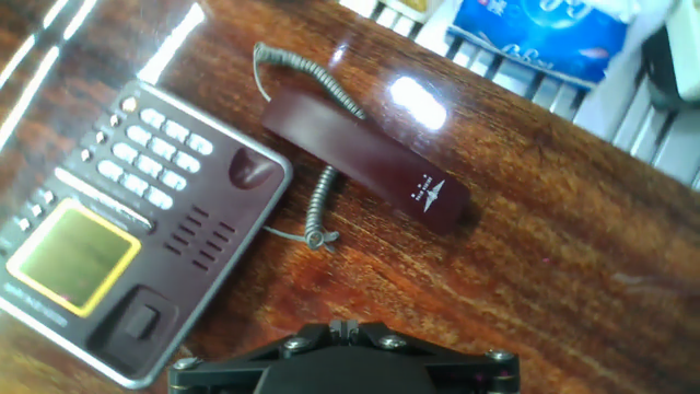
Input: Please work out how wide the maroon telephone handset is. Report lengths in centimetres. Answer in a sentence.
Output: The real width of the maroon telephone handset is roughly 4.7 centimetres.
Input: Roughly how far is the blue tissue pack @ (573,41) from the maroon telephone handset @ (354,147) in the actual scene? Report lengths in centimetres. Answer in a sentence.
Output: Going straight from the blue tissue pack @ (573,41) to the maroon telephone handset @ (354,147) covers 19.8 centimetres.
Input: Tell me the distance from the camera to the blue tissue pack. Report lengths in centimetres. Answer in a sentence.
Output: The distance between the lens and the blue tissue pack is 40.5 centimetres.
